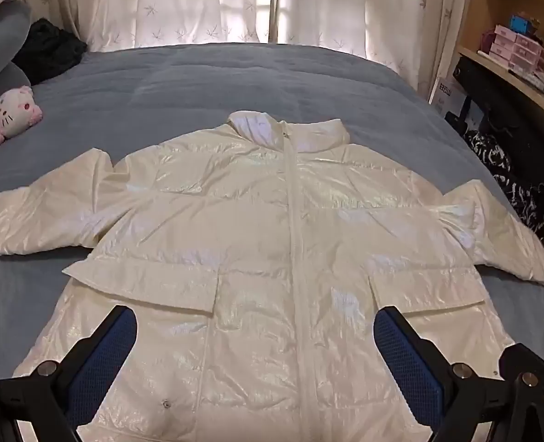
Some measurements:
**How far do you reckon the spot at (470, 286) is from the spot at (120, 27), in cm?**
approximately 159cm

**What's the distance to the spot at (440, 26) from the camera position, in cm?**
approximately 92cm

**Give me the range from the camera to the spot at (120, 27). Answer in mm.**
approximately 999mm

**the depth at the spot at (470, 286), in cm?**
approximately 32cm

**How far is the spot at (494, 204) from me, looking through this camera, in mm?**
approximately 413mm

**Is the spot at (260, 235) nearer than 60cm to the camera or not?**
yep

